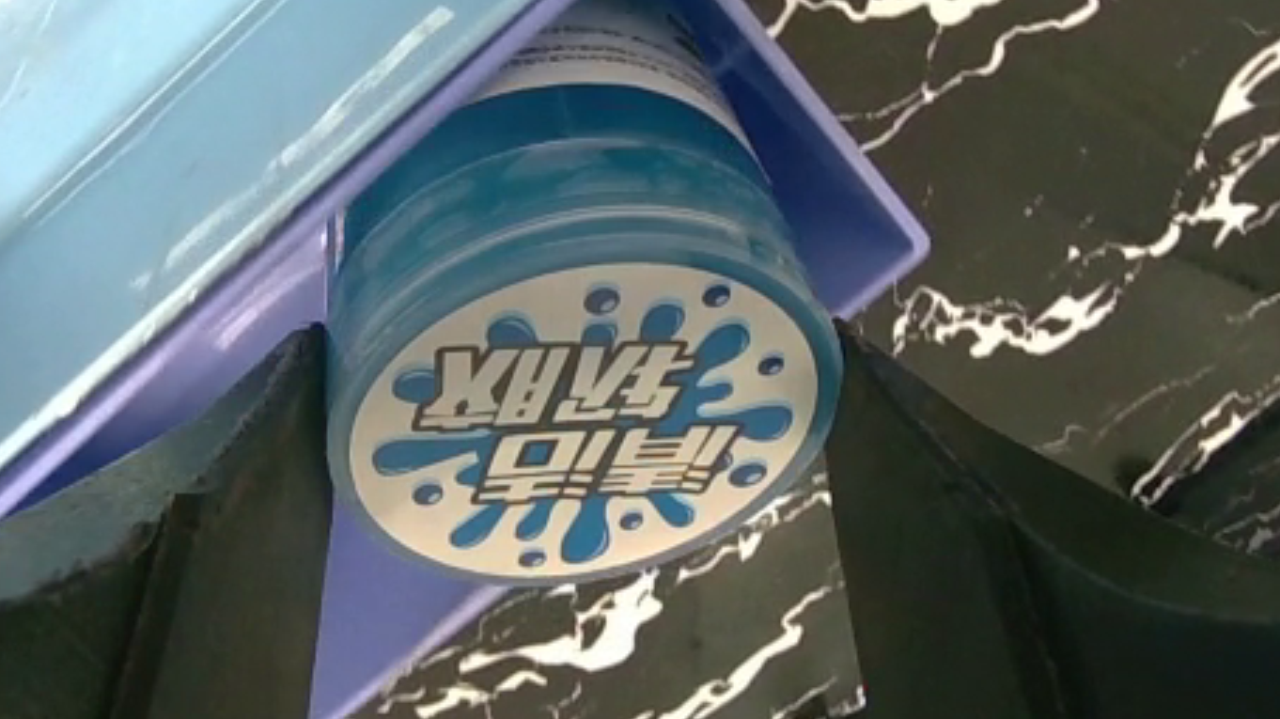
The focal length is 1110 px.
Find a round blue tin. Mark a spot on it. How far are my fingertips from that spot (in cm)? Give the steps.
Where the fingertips would meet: at (590, 350), depth ~ 14.9 cm
Round blue tin: at (587, 362), depth ~ 12.5 cm
Forward = object depth - fingertip depth = 12.5 - 14.9 = -2.4 cm
Right of the fingertips ~ 0.0 cm
Down from the fingertips ~ -0.2 cm
Distance = sqrt(forward**2 + right**2 + down**2) = sqrt((-2.4)**2 + 0.0**2 + (-0.2)**2) = 2.4 cm
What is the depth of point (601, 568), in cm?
14.5
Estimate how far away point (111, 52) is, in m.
0.188
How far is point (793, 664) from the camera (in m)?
0.045
